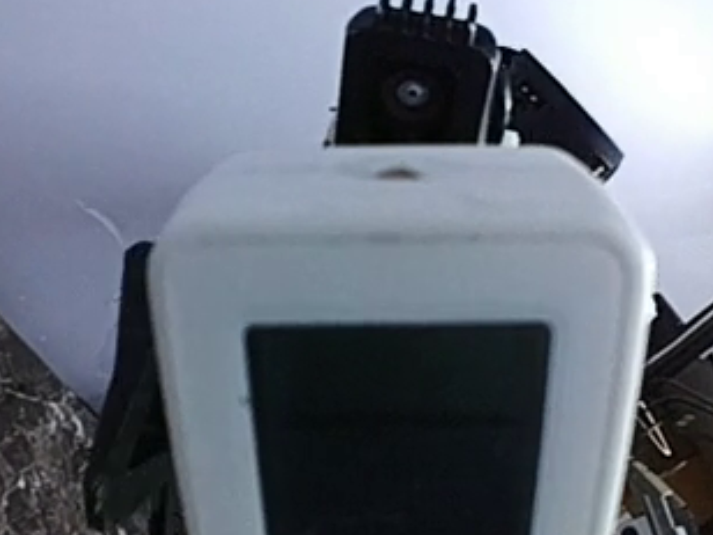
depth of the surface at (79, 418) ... 66.9 cm
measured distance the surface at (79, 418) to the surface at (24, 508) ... 16.2 cm
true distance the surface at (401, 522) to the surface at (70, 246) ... 69.7 cm
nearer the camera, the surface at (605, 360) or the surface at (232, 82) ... the surface at (605, 360)
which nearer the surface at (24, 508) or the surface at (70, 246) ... the surface at (24, 508)
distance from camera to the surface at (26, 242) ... 69.3 cm
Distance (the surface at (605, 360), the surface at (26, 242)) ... 71.4 cm
